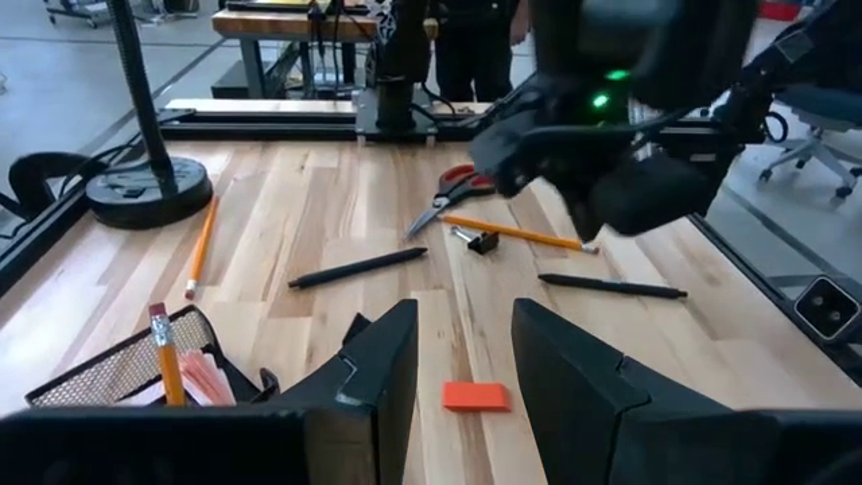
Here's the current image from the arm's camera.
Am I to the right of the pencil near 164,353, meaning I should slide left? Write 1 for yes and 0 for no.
1
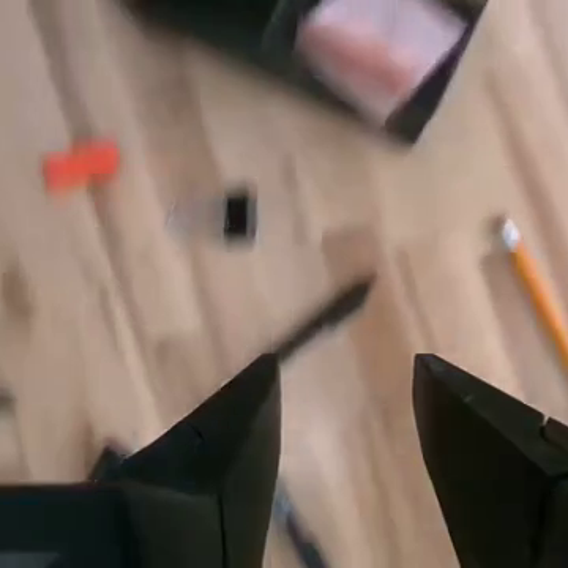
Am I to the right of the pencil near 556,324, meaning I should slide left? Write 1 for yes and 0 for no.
0
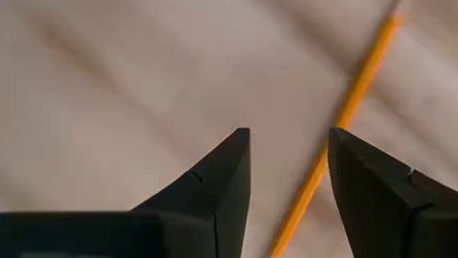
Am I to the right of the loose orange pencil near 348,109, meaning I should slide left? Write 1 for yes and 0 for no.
0
